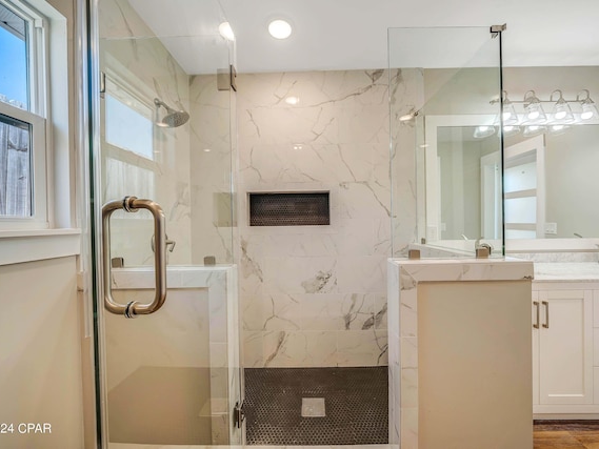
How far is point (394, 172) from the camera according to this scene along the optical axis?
1.65m

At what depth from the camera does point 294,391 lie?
2.18 m

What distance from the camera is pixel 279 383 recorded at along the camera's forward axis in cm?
232

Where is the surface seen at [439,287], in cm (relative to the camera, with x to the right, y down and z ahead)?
(62, 28, 134)

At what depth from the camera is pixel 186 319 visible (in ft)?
4.62

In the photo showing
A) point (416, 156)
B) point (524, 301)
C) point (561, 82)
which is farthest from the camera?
point (561, 82)

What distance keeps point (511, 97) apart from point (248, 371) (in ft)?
10.3

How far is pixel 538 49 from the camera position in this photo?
2.20 metres

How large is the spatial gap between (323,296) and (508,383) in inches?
56.3

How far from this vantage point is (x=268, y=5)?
6.00 ft

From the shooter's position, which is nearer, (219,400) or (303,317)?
(219,400)

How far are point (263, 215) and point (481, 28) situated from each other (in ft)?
6.06

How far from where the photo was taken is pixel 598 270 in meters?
2.02

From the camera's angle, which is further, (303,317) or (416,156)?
(303,317)

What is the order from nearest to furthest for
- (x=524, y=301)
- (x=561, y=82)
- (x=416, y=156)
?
(x=524, y=301), (x=416, y=156), (x=561, y=82)

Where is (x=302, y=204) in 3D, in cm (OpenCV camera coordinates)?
(3, -17, 257)

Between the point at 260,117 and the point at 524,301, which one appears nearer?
the point at 524,301

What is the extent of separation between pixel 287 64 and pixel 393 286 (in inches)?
77.2

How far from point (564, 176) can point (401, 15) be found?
1828 mm

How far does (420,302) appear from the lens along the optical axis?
1334 mm

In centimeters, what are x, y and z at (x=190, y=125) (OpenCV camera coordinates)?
(-52, -47, 150)

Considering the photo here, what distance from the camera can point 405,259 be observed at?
1.45m

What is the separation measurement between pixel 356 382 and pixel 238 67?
8.60 ft
